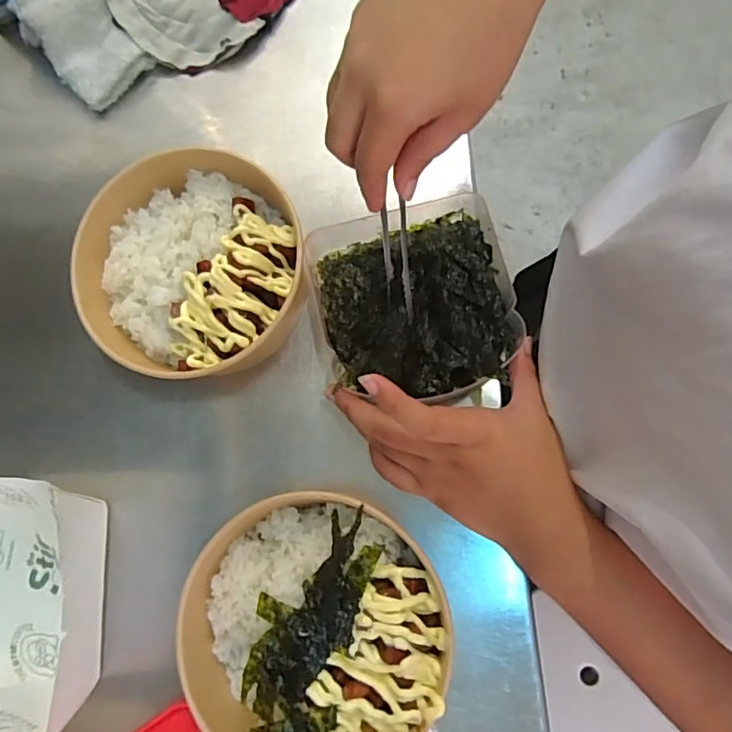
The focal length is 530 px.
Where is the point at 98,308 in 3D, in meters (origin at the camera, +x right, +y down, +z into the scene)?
(-0.169, -0.036, 0.336)

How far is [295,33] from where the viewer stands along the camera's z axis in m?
0.41

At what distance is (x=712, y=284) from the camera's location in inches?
7.71

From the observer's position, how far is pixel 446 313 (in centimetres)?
33.7

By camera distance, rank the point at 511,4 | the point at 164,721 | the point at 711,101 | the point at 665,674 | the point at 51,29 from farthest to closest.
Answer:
the point at 711,101
the point at 51,29
the point at 164,721
the point at 665,674
the point at 511,4

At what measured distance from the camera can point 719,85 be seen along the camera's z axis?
1246 mm

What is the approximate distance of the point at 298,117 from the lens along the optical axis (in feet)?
1.31

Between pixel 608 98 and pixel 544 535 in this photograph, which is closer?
pixel 544 535

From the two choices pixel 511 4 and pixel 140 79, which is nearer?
pixel 511 4

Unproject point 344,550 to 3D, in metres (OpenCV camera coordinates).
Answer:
(-0.012, 0.099, 0.287)

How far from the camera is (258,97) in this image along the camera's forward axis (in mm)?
401

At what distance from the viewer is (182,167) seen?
341mm

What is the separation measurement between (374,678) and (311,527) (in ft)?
0.28

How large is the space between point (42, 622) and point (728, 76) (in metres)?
1.63

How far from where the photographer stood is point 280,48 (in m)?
0.41

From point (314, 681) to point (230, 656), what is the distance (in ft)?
0.20

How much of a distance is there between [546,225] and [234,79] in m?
1.00

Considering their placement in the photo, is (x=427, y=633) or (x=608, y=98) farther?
(x=608, y=98)

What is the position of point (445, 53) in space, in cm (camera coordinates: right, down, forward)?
(3.2, -12.6, 21.5)

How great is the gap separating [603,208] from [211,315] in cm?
22.8

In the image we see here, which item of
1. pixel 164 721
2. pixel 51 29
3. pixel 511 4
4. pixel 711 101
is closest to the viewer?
pixel 511 4

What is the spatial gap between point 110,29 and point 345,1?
0.18 meters

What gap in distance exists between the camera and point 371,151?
247 mm
